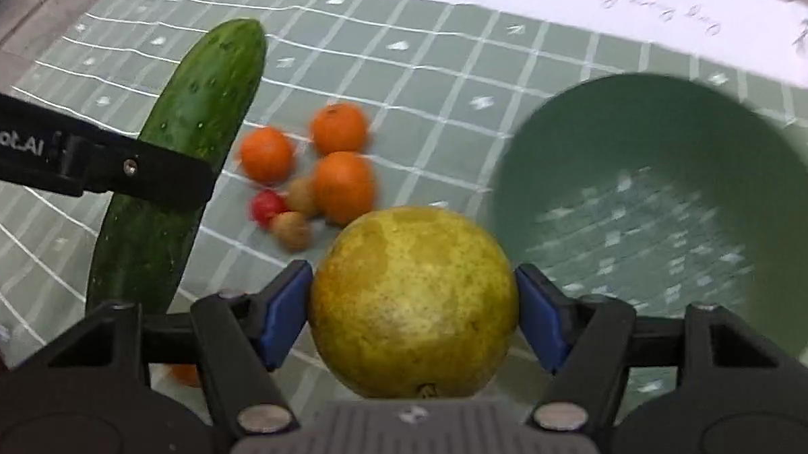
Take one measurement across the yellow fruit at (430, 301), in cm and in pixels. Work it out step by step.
Actual size ≈ 5.1 cm
Edges: (309, 304), (516, 300)
Apparent size = √((516 - 309)² + (304 - 300)²) = 207 px
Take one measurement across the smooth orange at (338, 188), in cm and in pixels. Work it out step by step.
Actual size ≈ 4.1 cm
Edges: (315, 200), (372, 172)
Apparent size = √((372 - 315)² + (200 - 172)²) = 64 px
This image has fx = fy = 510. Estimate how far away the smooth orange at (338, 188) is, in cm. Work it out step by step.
Distance = focal length · actual size / apparent size = 510 · 4.1 / 64 = 32.7 cm
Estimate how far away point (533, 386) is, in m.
0.256
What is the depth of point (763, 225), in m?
0.257
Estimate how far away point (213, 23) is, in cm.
52.2
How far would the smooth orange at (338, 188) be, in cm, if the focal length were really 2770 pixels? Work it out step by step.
Distance = focal length · actual size / apparent size = 2770 · 4.1 / 64 = 177.5 cm
